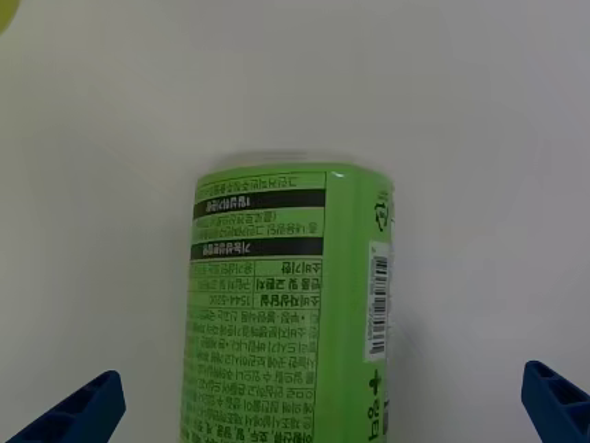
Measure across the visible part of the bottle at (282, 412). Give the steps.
Physical span ≈ 6.0 cm
Edges: (182, 409), (388, 417)
Span in the image = √((388 − 182)² + (417 − 409)²) = 206 px
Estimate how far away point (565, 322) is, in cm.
19.4
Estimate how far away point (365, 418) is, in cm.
14.9
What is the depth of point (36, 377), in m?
0.20
